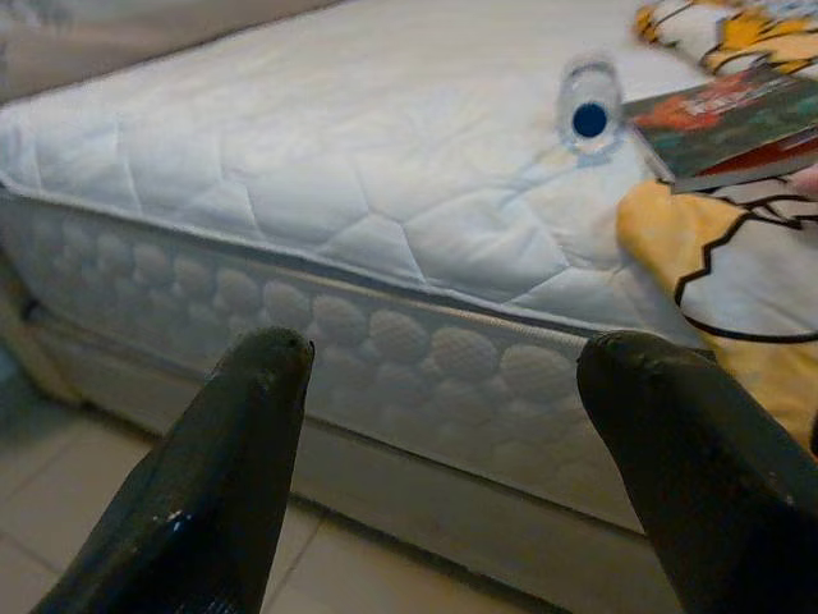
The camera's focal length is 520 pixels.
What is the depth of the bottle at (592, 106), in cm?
42.2
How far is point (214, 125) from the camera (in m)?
0.572
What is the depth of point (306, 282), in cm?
50.9
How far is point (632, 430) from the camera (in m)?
0.084
